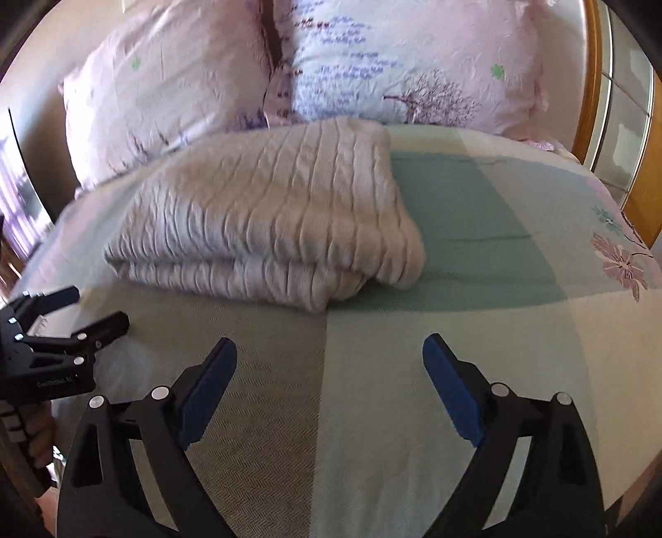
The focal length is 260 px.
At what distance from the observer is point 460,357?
0.377 feet

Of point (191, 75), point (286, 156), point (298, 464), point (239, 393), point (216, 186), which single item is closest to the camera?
point (298, 464)

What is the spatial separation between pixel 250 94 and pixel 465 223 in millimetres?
338

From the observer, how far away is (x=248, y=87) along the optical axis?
0.950ft

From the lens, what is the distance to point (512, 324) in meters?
0.121

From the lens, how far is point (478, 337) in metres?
0.120

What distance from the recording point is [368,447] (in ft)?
0.303

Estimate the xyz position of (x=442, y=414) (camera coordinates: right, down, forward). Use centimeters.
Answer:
(5.3, 6.8, 9.8)

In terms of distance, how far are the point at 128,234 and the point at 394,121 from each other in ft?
1.137

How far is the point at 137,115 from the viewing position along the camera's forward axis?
0.871 feet

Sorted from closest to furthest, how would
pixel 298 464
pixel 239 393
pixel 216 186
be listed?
pixel 298 464 < pixel 239 393 < pixel 216 186

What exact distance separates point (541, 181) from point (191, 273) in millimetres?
370

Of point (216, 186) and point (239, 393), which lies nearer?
point (239, 393)

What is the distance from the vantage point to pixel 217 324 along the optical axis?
142mm

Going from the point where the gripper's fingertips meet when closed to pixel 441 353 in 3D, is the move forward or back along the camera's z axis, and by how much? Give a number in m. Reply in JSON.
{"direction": "back", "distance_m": 0.037}

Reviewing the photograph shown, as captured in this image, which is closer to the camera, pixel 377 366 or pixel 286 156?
pixel 377 366

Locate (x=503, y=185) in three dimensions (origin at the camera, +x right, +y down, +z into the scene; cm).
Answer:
(18.4, -9.0, 21.5)

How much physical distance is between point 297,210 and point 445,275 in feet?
0.328

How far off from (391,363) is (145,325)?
0.522 feet

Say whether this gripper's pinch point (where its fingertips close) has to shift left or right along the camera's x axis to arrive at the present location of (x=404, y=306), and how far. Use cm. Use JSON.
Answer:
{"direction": "right", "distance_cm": 4.1}

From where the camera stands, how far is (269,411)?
0.355ft

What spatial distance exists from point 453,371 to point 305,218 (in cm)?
9.9

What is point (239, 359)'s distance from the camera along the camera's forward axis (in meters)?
0.128

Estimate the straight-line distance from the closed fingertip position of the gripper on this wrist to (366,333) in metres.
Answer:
0.018

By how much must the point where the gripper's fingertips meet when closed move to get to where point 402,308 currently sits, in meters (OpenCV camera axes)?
(0.040, -0.014, 0.011)

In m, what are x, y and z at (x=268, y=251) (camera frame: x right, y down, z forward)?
(-0.032, -0.009, 0.128)

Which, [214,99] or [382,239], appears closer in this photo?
[382,239]
